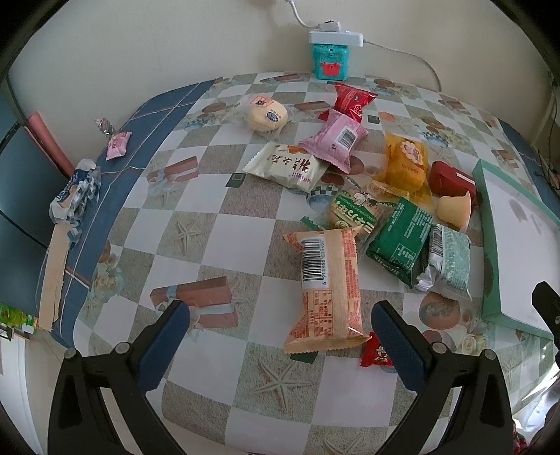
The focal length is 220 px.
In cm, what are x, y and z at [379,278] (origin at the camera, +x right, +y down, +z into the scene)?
(9.2, 3.5, 17.9)

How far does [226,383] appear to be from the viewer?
14.9 cm

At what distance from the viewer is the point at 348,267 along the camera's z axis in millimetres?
151

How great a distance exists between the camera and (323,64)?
33.9 cm

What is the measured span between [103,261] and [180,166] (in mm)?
182

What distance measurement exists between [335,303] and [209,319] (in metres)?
0.11

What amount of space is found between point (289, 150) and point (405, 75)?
0.45 meters

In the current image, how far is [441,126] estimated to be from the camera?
0.895ft

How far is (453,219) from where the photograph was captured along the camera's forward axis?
0.566ft

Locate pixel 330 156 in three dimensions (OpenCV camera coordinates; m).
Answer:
(0.058, -0.095, 0.226)

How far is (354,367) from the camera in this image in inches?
5.70

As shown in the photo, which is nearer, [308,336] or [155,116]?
[308,336]

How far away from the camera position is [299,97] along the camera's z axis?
34.1 centimetres

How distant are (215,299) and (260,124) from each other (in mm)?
236

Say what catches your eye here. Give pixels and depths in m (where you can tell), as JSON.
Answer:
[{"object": "power strip", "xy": [336, 38]}, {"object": "pink candy", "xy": [119, 143], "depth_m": 0.330}, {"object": "silver-green packet", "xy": [447, 258], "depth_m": 0.148}, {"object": "long orange packet", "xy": [327, 291], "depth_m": 0.143}, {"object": "small red candy", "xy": [376, 353], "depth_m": 0.139}]

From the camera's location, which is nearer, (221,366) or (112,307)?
(221,366)

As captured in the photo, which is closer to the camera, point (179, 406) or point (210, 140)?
point (179, 406)

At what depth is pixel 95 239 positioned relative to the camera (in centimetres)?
24.9
